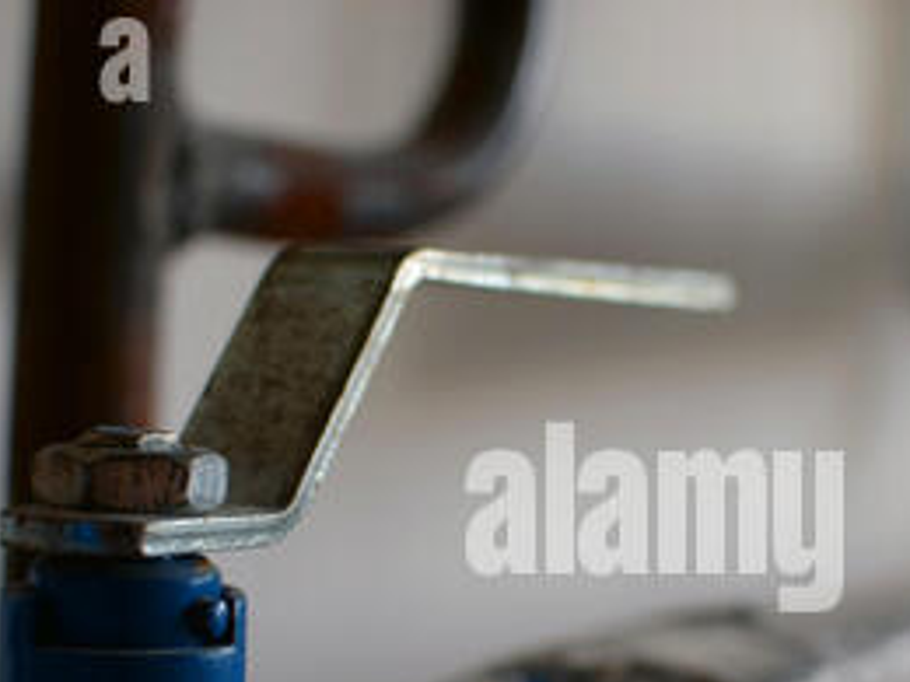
Estimate depth: the hex nut @ (131, 473). Give it in mm. Number only. -> 297
Depth estimate for the surface at (355, 267), please. Give it in mm. Number only. -> 327
What's the camera's distance to the surface at (82, 519)? Give it in mm. Number only. -> 294
